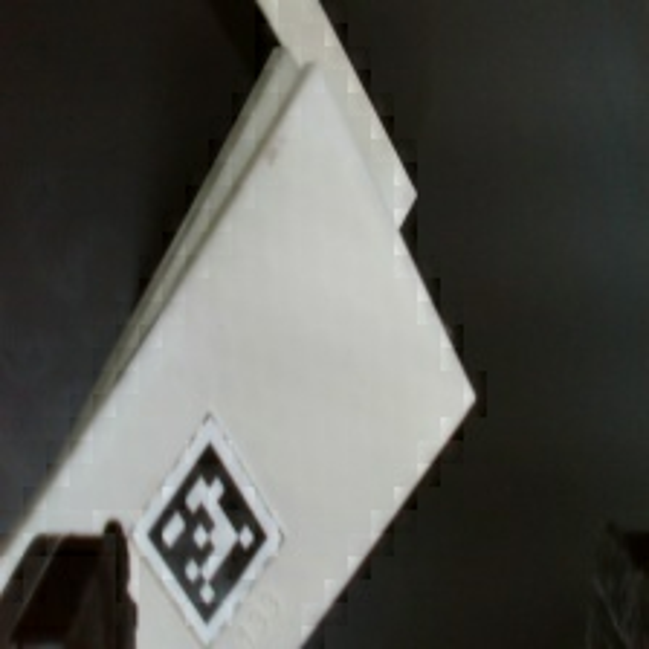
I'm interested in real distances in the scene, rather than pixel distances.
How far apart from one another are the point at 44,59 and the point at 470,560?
1.021ft

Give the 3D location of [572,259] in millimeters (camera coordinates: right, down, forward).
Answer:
(155, -22, 294)

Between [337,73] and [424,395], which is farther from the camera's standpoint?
[337,73]

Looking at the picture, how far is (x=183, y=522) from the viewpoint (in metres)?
0.11

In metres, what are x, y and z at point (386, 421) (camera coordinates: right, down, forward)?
(0.014, 0.014, 0.108)

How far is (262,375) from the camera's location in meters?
0.10

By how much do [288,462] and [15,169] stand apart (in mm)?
216

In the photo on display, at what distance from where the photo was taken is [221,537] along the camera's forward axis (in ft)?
0.35

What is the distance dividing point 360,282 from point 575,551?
0.31 meters

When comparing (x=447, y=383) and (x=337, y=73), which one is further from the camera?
(x=337, y=73)

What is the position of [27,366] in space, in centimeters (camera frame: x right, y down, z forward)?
(-17.1, 1.5, 26.0)

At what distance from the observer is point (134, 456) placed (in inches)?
4.02

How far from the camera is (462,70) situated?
10.40 inches

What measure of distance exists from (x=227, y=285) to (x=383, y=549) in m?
0.24

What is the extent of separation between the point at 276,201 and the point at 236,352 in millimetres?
21

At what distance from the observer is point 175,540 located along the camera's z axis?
0.11m

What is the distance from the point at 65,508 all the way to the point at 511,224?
0.26m

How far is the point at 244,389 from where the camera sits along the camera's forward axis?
0.336 feet

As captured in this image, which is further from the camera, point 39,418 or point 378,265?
point 39,418

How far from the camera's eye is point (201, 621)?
0.361ft

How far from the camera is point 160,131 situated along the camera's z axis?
0.25 meters

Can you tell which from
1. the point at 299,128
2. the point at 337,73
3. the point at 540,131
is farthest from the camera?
the point at 540,131

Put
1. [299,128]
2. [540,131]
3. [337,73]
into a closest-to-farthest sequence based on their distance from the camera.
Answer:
[299,128] → [337,73] → [540,131]
